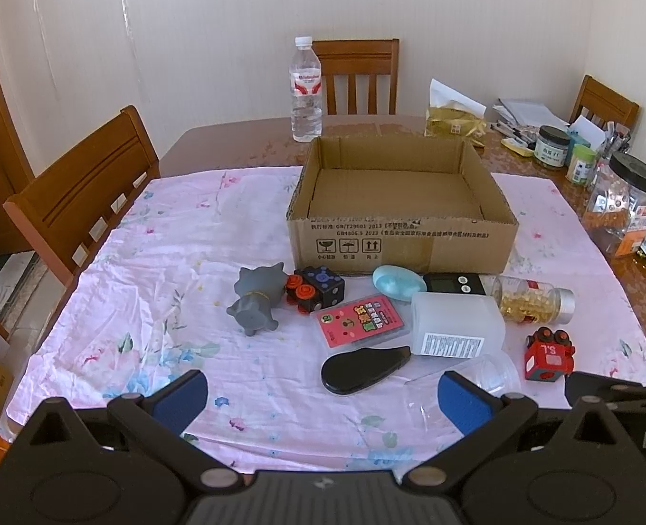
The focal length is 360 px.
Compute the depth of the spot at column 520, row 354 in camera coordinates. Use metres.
It's roughly 0.310 metres from the lens.
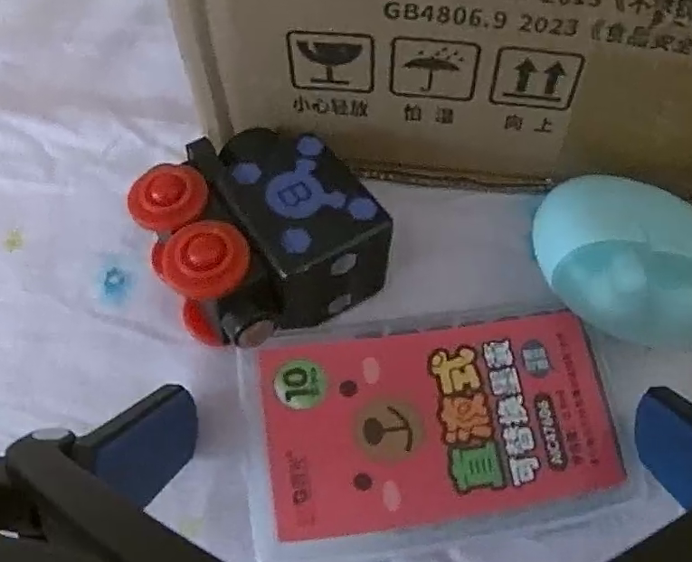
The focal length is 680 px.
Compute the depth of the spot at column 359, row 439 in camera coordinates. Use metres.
It's roughly 0.144 metres from the lens.
